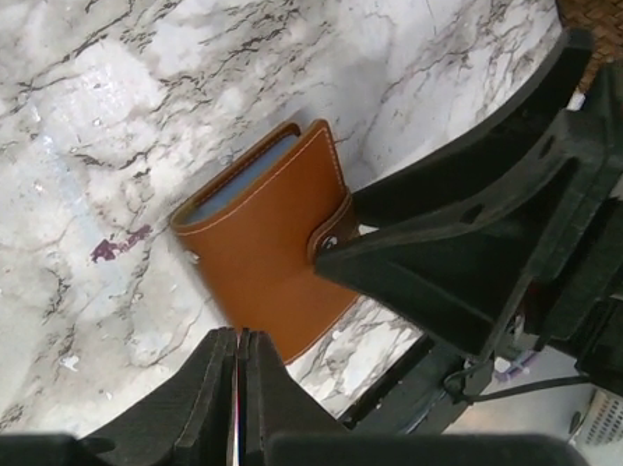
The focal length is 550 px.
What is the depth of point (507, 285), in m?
0.202
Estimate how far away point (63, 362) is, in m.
0.209
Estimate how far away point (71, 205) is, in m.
0.187
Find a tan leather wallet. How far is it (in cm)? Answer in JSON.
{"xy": [254, 228], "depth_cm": 22.2}
